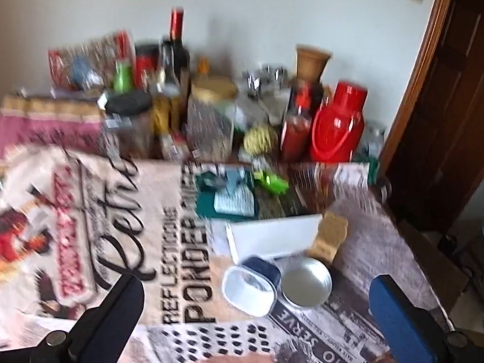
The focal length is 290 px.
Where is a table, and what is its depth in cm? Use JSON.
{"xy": [65, 262], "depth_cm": 35.5}
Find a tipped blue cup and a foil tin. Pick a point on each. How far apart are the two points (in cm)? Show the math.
Tipped blue cup: at (252, 283), depth ≈ 33.8 cm
Foil tin: at (306, 283), depth ≈ 38.4 cm
Offset in the image plane ≈ 7.5 cm
Depth offset = 38.4 - 33.8 = 4.6 cm
Distance = sqrt(offset in the image plane^2 + depth offset^2) = sqrt(7.5^2 + 4.6^2) = 8.8 cm
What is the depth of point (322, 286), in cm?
37.7
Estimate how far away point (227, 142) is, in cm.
57.4
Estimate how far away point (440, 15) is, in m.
0.690
